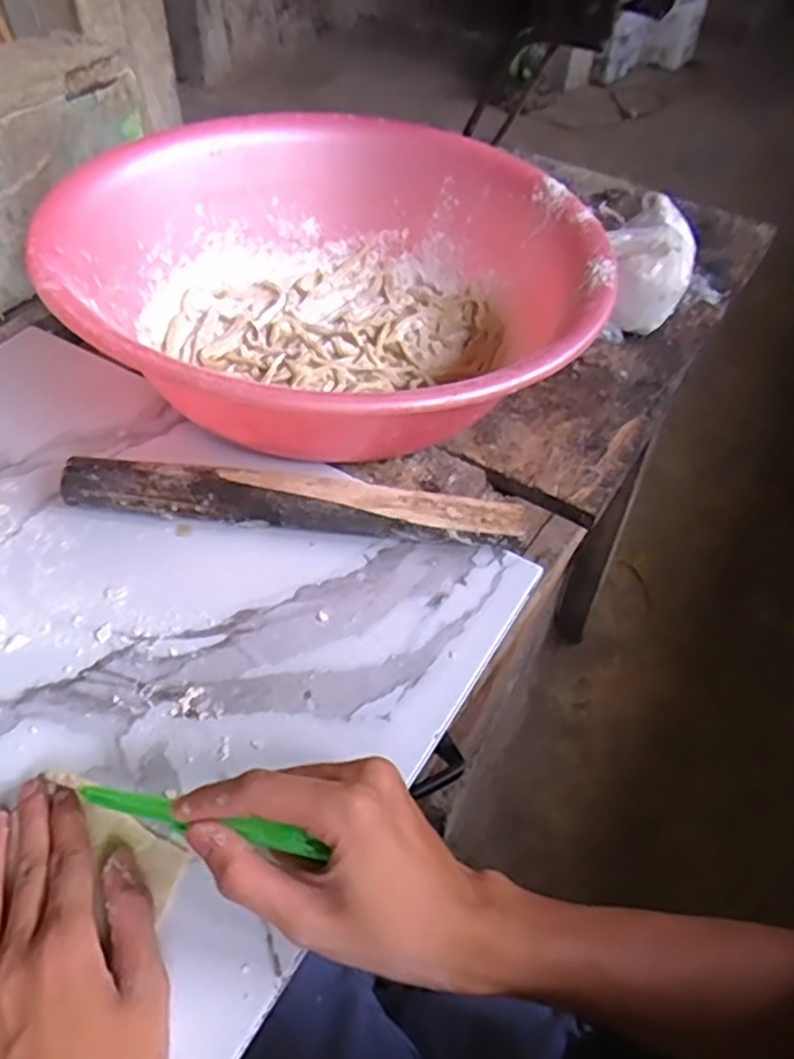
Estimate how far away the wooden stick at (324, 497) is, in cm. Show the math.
Opposite edges: (61, 478), (529, 524)
True span ≈ 31.3 cm
Span in the image = √((529 − 61)² + (524 − 478)²) = 470 px
Focal length ≈ 730 px
Distance = focal length × true span / span in the image = 730 × 31.3 / 470 = 48.6 cm
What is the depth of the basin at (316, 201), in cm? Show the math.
Opposite edges: (30, 281), (617, 281)
True span ≈ 46.4 cm
Span in the image = 617 − 30 = 587 px
Distance = focal length × true span / span in the image = 730 × 46.4 / 587 = 57.7 cm
